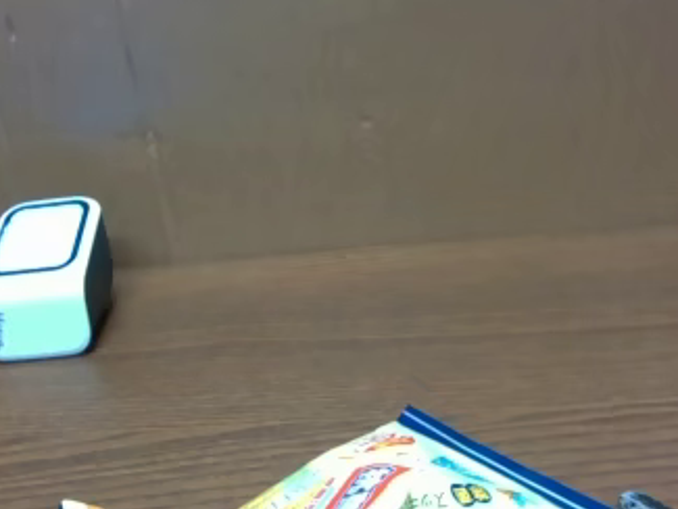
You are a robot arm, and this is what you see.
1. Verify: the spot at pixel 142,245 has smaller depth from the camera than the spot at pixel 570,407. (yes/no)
no
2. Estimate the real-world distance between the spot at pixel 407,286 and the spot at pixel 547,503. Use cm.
27.4
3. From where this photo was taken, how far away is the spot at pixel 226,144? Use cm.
60.2
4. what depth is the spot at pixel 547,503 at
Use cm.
29.8
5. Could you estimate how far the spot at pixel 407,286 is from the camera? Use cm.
55.7
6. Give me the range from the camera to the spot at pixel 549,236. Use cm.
62.6
